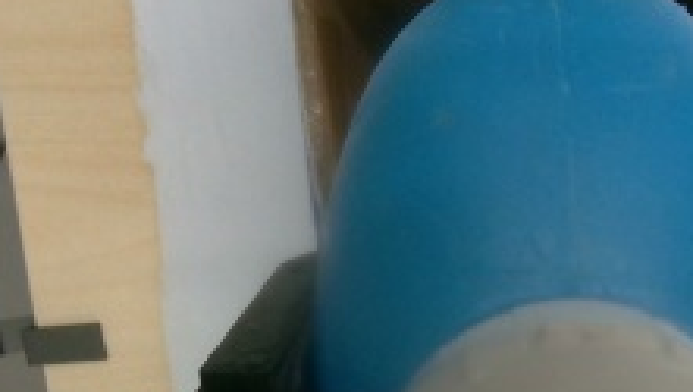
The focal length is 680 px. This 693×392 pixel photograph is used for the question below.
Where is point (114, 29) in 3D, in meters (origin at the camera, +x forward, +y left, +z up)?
(0.369, 0.112, 0.081)

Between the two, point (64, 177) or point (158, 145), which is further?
point (64, 177)

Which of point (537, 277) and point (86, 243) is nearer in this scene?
point (537, 277)

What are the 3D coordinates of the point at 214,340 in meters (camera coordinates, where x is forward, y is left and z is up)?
(0.364, 0.066, -0.075)

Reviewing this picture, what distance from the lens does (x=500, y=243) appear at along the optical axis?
0.215 feet

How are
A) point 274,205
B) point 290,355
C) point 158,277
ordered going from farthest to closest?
point 158,277 → point 274,205 → point 290,355

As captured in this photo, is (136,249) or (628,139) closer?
(628,139)

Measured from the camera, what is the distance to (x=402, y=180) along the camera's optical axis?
7.3 centimetres

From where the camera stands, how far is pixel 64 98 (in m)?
0.38

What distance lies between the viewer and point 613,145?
0.221 ft

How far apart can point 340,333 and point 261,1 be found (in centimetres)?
28.7

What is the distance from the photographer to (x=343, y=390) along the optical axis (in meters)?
0.07

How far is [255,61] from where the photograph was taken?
1.128ft

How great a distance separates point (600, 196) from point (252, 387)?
4.1 cm

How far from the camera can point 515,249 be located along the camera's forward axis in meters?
0.07

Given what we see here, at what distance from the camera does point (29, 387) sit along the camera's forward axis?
117.9 cm

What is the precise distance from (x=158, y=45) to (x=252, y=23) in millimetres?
48

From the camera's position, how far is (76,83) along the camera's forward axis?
37.8cm

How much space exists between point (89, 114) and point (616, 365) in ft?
1.19

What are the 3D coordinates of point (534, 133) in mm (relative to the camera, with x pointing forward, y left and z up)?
(69, -19, 6)

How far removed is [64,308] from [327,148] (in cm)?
28.3

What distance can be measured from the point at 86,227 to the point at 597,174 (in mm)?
359

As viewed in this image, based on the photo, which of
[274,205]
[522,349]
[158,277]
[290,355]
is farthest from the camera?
[158,277]
